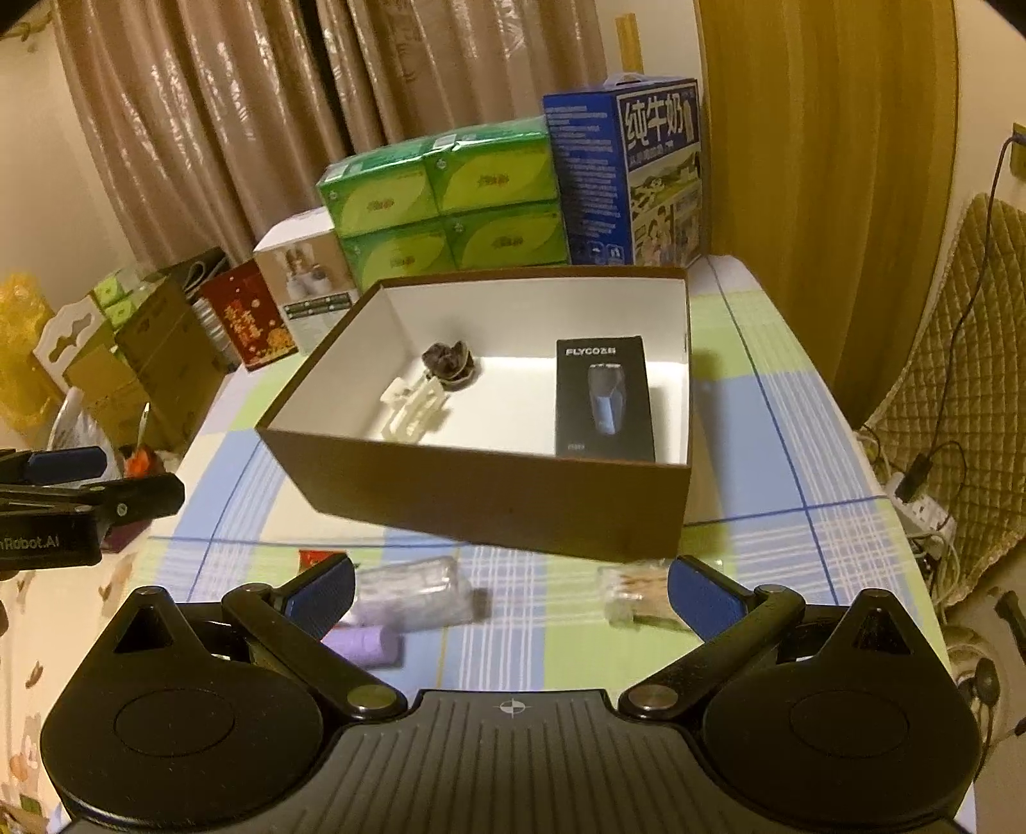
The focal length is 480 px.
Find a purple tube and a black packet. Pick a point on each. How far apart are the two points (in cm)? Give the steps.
Purple tube: at (369, 646), depth: about 31.0 cm
Black packet: at (603, 412), depth: about 37.8 cm
Offset across the image: about 24.3 cm
Depth offset = 37.8 - 31.0 = 6.8 cm
Straight-line distance = sqrt(offset across the image^2 + depth offset^2) = sqrt(24.3^2 + 6.8^2) = 25.2 cm
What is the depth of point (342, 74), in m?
0.969
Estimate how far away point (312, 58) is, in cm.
95.2
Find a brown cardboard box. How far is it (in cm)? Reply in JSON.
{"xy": [486, 476], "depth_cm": 30.8}
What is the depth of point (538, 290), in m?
0.464
